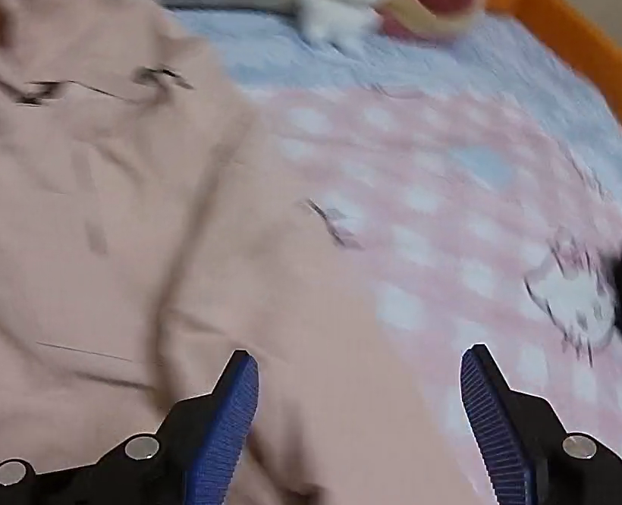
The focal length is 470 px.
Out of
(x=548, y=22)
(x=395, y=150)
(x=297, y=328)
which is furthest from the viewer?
(x=548, y=22)

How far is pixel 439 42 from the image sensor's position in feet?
2.467

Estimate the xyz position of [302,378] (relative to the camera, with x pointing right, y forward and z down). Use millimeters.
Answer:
(-6, 286, 79)

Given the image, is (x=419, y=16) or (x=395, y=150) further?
(x=419, y=16)

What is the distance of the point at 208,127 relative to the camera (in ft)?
1.209

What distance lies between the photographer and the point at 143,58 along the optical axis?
40.1cm

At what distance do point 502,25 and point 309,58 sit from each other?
66.8cm

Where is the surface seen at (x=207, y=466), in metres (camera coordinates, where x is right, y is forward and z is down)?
(-0.020, 0.081, 0.041)

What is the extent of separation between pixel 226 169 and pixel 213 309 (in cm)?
12.0

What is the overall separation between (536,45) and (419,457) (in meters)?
1.045

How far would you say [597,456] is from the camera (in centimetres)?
6.8

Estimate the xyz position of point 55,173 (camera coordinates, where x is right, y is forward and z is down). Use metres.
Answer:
(-0.187, 0.300, -0.056)

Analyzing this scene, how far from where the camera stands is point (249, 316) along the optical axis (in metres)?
0.301

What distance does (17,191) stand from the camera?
276 millimetres

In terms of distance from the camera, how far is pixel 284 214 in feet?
1.167

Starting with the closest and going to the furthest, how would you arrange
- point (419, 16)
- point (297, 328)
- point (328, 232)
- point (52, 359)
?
point (52, 359)
point (297, 328)
point (328, 232)
point (419, 16)

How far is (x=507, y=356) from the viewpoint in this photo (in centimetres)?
37.5

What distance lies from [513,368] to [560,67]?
86.1 centimetres

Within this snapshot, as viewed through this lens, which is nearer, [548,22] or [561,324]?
[561,324]

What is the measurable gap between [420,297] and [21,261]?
30.4 centimetres

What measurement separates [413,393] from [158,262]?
0.191 meters

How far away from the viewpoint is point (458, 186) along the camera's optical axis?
48.7 centimetres

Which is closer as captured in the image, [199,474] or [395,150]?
[199,474]
